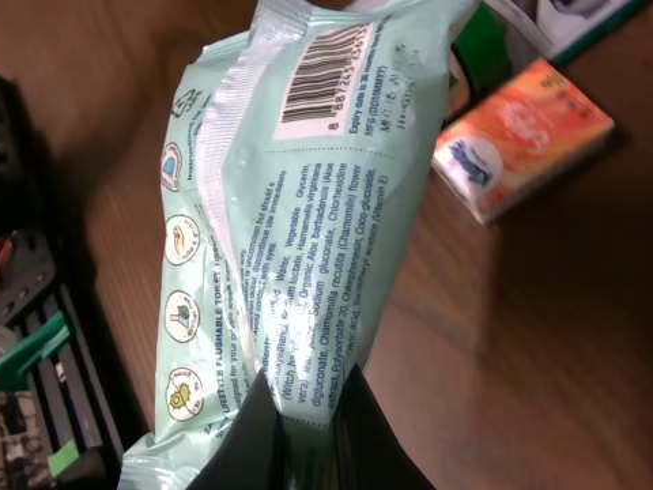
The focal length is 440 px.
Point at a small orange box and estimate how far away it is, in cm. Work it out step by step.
Pixel: (535, 127)
Opposite edges: (454, 188), (581, 93)
Size in the image = √((581 - 454)² + (188 - 93)²) = 159 px
Actual size ≈ 7.6 cm
Depth = focal length × actual size / size in the image = 440 × 7.6 / 159 = 21.0 cm
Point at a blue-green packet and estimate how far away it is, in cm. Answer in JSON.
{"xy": [305, 120], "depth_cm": 9.8}
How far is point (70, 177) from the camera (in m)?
0.404
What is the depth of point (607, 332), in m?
0.206
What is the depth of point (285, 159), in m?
0.097
